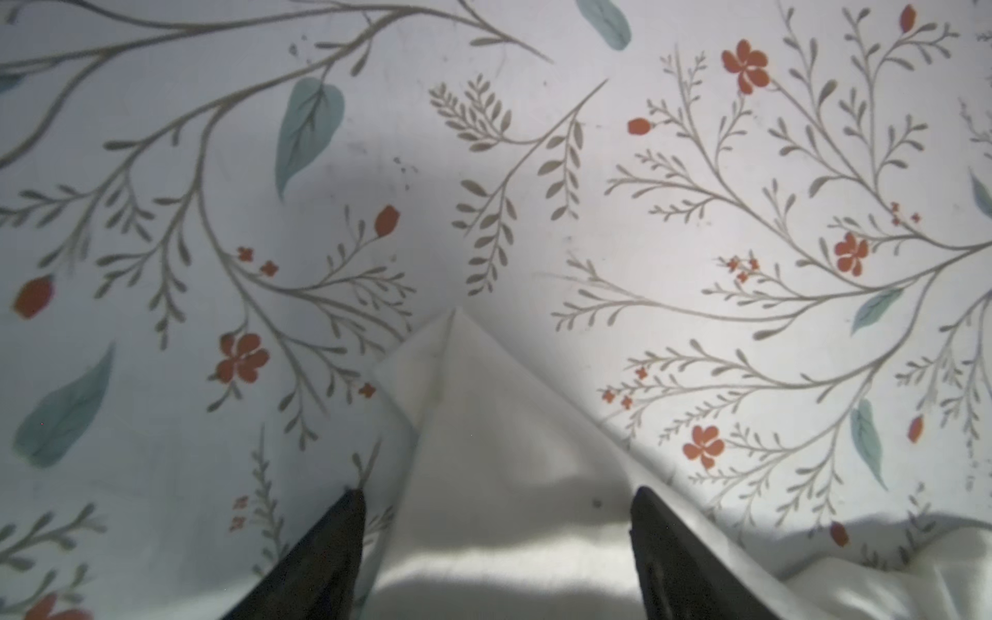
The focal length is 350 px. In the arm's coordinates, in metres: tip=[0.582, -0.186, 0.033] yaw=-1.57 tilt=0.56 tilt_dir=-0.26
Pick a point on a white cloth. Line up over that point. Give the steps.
White cloth: pixel (508, 539)
Where the gripper would land: (488, 497)
Gap right in the picture ≈ 0.006 m
Gap up in the picture ≈ -0.012 m
Picture right, in the arm's axes = (cos(yaw), sin(yaw)) = (cos(-1.57), sin(-1.57)) = (0.001, -1.000)
Picture up, in the arm's axes = (-sin(yaw), cos(yaw)) = (1.000, 0.001)
Move = gap right × picture right + gap up × picture up = 0.006 × (0.001, -1.000) + (-0.012) × (1.000, 0.001) = (-0.012, -0.006) m
Goal = tip + move = (0.582, -0.186) + (-0.012, -0.006) = (0.570, -0.192) m
Distance to move = √((-0.012)² + (-0.006)²) = 0.013 m
Lined up before moving (within 0.02 m)? 0.013 < 0.02, so yes
